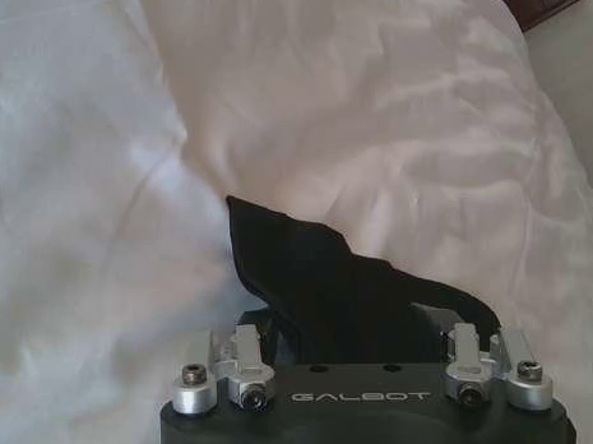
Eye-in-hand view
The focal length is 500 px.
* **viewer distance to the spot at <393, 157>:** 37.8 centimeters
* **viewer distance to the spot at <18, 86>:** 15.6 centimeters
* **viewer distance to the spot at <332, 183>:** 30.0 centimeters
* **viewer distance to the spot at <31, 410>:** 14.3 centimeters
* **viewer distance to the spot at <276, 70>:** 28.8 centimeters
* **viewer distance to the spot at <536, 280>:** 54.0 centimeters
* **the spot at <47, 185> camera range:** 16.4 centimeters
